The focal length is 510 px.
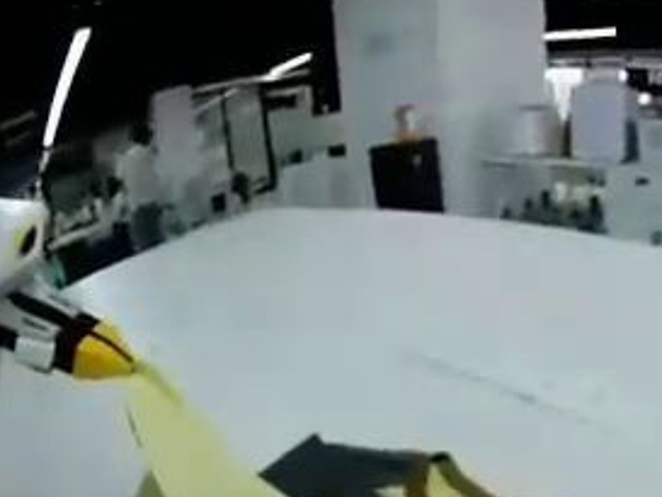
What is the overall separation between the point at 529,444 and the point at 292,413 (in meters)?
0.256

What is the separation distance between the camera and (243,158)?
569.0 centimetres

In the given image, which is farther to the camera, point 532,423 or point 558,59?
point 558,59

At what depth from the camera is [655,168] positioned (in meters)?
1.962

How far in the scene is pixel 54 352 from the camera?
0.341 meters

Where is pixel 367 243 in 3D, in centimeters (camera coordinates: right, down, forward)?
(8.2, -1.0, 118.6)

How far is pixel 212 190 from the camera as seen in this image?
5692 millimetres

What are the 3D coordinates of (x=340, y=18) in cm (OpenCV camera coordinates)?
(-5.0, -178.3, 371.4)

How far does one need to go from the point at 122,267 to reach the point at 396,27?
7.943ft

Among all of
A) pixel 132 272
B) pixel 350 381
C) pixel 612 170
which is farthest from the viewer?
pixel 612 170

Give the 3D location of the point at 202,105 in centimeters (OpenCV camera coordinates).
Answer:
(-150.4, -166.5, 560.0)

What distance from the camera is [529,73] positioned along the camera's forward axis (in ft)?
10.974

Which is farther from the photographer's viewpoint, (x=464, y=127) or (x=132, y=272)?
(x=464, y=127)

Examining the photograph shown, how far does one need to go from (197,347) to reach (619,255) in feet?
2.426

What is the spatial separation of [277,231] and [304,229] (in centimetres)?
10.0

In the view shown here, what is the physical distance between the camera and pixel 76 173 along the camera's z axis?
5165mm

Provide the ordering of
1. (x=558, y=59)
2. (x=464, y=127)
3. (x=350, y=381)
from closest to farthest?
(x=350, y=381) < (x=464, y=127) < (x=558, y=59)

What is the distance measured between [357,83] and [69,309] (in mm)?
3523

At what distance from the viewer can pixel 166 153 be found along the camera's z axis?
5500 millimetres

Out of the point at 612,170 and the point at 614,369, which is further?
the point at 612,170

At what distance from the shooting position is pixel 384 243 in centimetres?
114.7

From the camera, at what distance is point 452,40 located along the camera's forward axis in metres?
3.041

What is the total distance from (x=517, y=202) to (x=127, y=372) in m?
2.954
